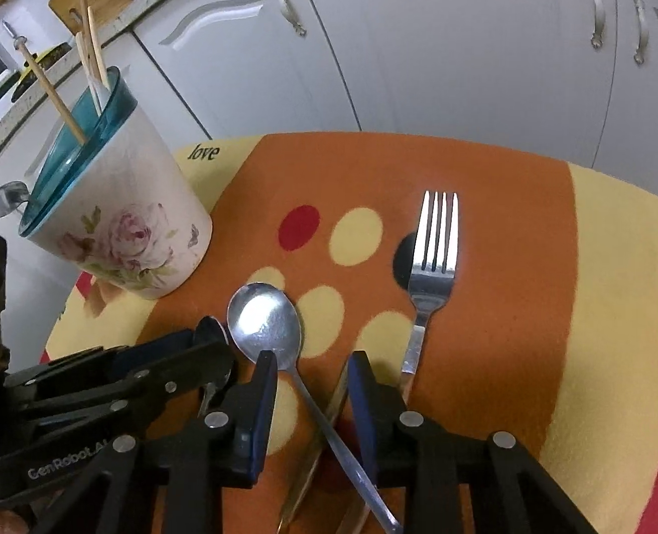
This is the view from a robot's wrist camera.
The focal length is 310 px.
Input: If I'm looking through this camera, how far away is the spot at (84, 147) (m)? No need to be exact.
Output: Approximately 0.11 m.
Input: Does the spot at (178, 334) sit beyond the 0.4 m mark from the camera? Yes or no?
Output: no
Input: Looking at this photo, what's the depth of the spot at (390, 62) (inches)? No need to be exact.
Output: It's about 16 in away.
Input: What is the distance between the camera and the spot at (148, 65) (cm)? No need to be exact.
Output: It's 54 cm away.
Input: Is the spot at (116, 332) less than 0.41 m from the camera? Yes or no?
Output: yes
